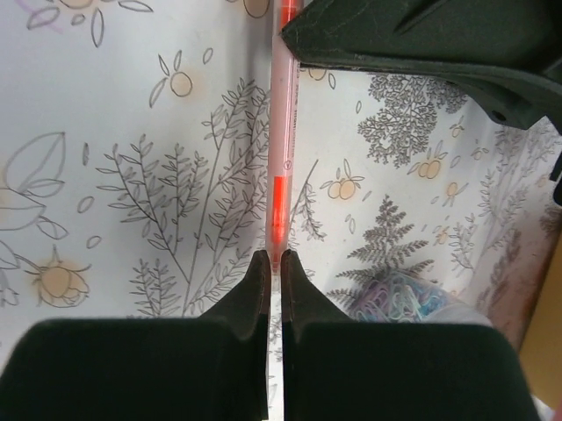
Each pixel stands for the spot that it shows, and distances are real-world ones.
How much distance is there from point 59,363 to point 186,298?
0.133 metres

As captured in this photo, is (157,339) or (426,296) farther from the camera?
(426,296)

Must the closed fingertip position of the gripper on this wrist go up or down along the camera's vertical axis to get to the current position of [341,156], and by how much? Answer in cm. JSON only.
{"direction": "up", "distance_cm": 4.7}

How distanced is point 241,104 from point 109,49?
5.0 centimetres

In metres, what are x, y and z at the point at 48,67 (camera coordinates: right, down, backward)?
(-0.075, -0.047, -0.109)

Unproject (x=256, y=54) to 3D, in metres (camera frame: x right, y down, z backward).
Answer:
(-0.010, -0.063, -0.135)

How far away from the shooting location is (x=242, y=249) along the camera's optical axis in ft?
0.537

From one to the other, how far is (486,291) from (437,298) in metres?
0.113

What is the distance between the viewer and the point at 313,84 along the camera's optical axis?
0.150m

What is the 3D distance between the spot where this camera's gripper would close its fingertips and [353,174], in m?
0.061

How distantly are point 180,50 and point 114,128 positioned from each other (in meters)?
0.037

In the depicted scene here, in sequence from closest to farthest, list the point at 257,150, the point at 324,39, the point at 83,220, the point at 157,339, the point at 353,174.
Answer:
the point at 157,339 < the point at 324,39 < the point at 83,220 < the point at 257,150 < the point at 353,174

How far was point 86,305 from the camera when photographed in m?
0.141

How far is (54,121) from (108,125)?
0.017 metres

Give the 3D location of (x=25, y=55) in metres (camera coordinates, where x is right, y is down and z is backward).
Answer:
(-0.080, -0.049, -0.106)

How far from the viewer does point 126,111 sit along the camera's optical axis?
123 mm

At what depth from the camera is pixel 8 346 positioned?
13.4cm

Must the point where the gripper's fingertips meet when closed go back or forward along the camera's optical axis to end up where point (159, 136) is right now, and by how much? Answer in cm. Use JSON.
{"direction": "back", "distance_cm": 1.9}

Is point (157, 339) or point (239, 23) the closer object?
point (157, 339)

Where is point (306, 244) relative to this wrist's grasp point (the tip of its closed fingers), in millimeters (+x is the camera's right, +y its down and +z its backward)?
(14, -4, -29)

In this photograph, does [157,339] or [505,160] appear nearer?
[157,339]

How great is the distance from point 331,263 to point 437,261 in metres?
0.088

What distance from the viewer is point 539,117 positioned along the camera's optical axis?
152mm

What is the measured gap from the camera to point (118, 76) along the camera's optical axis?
0.118 m

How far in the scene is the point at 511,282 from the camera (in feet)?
0.937

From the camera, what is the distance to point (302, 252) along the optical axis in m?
0.179

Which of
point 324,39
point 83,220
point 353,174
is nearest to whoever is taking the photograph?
point 324,39
